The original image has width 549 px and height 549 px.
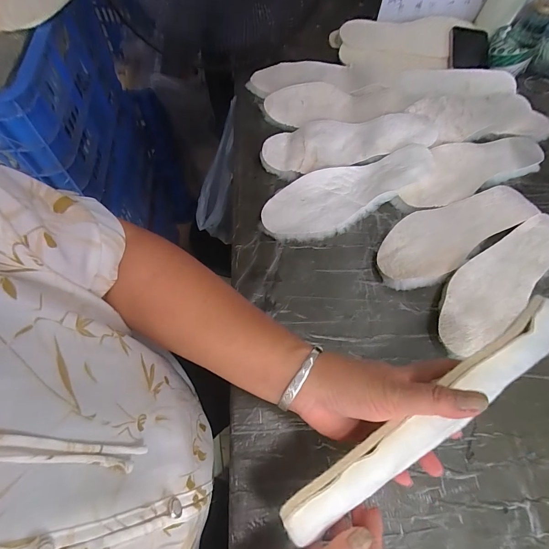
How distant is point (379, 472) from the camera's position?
0.250 m

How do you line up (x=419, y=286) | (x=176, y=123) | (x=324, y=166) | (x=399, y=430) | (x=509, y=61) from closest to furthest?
(x=399, y=430)
(x=419, y=286)
(x=324, y=166)
(x=509, y=61)
(x=176, y=123)

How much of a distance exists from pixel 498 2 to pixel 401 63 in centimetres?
21.3

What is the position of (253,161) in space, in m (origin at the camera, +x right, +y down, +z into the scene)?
(-0.033, -0.180, 0.531)

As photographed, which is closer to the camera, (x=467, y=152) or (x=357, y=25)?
(x=467, y=152)

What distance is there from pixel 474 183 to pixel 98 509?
1.962 feet

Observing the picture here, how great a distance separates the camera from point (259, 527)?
0.324 m

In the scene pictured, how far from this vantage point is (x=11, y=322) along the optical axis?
0.576 feet

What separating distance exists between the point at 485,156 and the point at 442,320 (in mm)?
312

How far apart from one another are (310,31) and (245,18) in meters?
0.158

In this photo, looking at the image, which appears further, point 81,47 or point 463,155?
point 81,47

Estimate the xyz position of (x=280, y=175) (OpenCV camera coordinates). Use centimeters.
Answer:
(0.9, -15.2, 51.1)

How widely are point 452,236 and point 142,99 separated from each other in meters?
0.818

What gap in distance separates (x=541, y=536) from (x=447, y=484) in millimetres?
94

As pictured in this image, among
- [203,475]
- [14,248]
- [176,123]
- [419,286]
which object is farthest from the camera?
[176,123]

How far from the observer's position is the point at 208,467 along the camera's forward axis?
284 mm

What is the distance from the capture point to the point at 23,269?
202 millimetres

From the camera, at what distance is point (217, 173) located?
655mm

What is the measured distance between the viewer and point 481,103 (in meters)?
0.583

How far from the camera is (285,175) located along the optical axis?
0.509 meters

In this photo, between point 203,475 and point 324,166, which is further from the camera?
point 324,166

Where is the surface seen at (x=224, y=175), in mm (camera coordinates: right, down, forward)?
(-99, -197, 663)

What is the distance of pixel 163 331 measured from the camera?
0.280m
